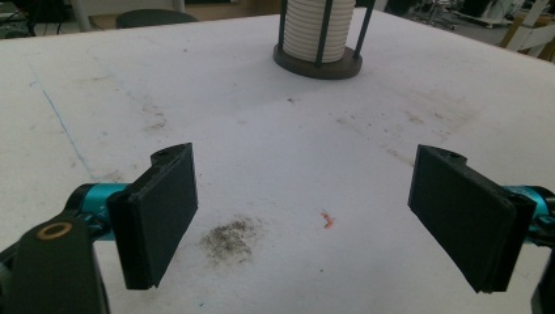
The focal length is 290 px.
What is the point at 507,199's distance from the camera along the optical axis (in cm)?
6.2

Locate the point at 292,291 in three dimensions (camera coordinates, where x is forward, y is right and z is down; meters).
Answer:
(0.127, 0.007, 0.060)

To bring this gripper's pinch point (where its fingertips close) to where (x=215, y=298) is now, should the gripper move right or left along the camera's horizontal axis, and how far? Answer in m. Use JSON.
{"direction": "left", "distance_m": 0.036}

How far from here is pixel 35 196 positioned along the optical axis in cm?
14.9

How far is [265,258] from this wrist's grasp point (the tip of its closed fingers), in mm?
51

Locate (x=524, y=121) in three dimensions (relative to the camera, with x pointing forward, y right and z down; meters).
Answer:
(0.294, 0.257, -0.038)

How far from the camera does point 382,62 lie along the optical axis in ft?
1.259

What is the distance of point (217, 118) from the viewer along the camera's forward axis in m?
0.228

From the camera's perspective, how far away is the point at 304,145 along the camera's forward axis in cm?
21.4

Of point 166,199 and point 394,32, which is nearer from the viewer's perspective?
point 166,199

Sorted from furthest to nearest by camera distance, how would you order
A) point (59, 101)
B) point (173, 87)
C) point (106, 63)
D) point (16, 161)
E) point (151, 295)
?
1. point (106, 63)
2. point (173, 87)
3. point (59, 101)
4. point (16, 161)
5. point (151, 295)

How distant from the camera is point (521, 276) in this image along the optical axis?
147 mm

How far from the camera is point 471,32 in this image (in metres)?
3.257

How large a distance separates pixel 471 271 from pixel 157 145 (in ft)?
0.600

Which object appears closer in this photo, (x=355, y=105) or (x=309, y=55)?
(x=355, y=105)

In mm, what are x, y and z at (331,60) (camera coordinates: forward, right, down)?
(320, 61, -108)

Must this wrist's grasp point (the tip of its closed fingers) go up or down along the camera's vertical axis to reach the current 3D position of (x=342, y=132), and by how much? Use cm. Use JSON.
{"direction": "up", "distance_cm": 2.7}

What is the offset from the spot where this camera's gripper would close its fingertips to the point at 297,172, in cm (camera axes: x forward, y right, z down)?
(7.6, 0.4, 0.3)

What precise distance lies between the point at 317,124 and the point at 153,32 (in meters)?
0.272

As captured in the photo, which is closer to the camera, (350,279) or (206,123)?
(350,279)

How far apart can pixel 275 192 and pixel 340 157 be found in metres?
0.063

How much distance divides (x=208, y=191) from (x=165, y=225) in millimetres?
89

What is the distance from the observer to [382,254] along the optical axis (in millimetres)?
147

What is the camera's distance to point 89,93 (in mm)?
235

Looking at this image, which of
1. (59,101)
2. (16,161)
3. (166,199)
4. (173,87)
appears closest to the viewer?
(166,199)

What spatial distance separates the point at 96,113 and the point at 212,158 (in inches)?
4.08

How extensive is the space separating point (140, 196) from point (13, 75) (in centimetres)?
27.6
